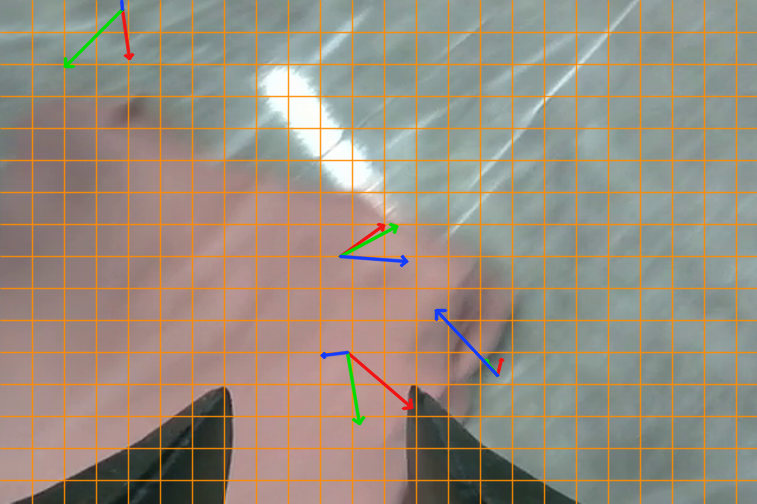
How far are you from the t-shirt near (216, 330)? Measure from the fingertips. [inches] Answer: 6.7 inches
